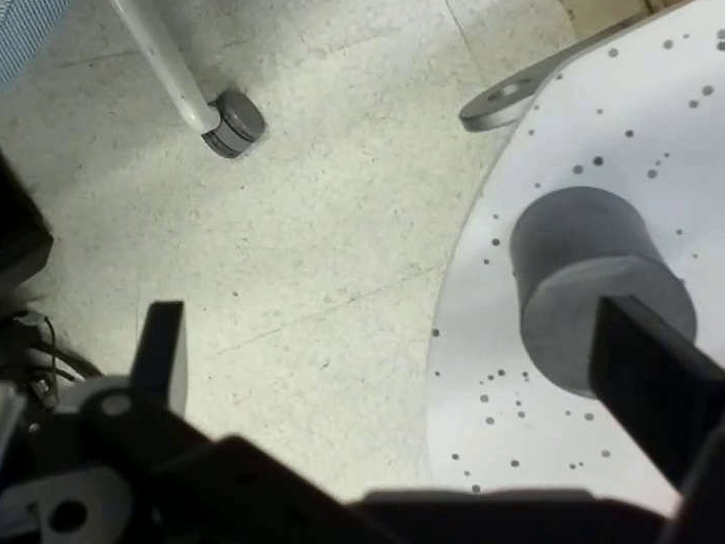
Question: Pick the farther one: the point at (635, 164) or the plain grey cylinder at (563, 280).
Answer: point at (635, 164)

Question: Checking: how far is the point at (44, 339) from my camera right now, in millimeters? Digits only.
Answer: 998

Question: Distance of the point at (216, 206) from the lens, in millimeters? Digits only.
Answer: 901

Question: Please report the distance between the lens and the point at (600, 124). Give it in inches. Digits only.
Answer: 9.8

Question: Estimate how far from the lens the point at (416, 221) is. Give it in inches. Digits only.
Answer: 33.9

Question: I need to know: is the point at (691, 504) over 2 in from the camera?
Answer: yes

